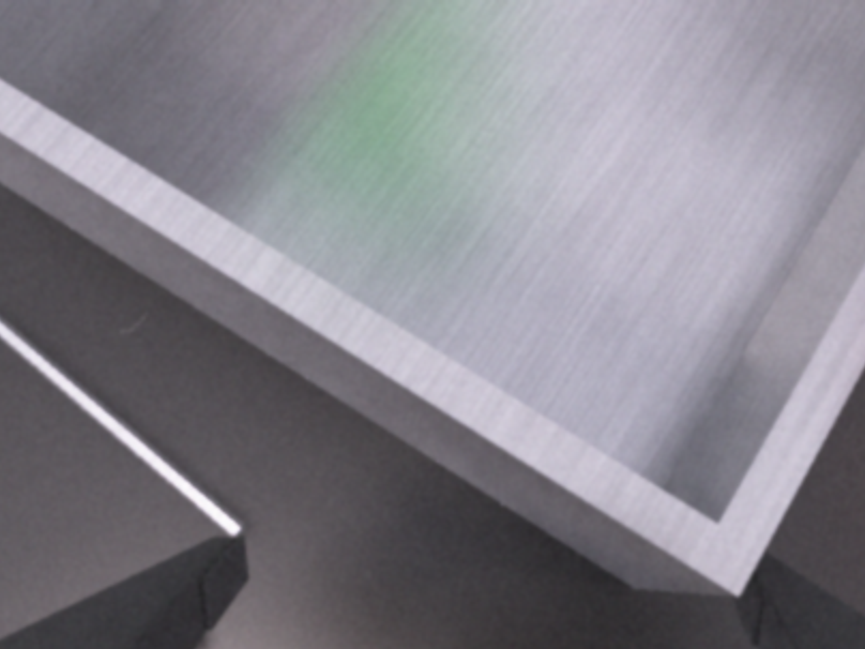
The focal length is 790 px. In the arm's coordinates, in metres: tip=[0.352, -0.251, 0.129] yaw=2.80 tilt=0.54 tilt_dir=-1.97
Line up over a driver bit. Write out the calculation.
Driver bit: at (112, 423)
Spot straight below the gripper: (496, 567)
Offset right in the image ≈ -0.084 m
Offset up in the image ≈ 0.028 m
Image right, in the arm's axes = (cos(yaw), sin(yaw)) = (cos(2.80), sin(2.80)) = (-0.942, 0.335)
Image up, in the arm's axes = (-sin(yaw), cos(yaw)) = (-0.335, -0.942)
Move = offset right × image right + offset up × image up = -0.084 × (-0.942, 0.335) + 0.028 × (-0.335, -0.942) = (0.070, -0.055) m
New position = tip + move = (0.352, -0.251) + (0.070, -0.055) = (0.422, -0.306) m
Distance to move = √(0.070² + (-0.055)²) = 0.089 m
Lined up before the move (within 0.02 m)? 0.089 ≥ 0.02, so no
